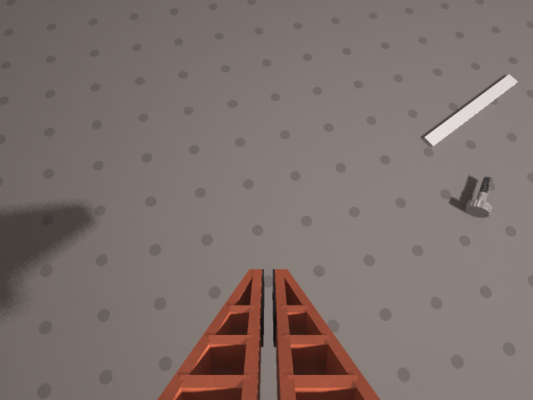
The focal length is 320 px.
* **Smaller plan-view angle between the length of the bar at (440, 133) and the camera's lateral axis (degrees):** 37
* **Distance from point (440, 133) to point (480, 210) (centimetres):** 8
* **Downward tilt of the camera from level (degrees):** 71
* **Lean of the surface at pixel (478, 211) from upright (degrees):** 2
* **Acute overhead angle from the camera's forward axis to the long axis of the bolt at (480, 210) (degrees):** 24
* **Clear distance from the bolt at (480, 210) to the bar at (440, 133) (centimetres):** 5
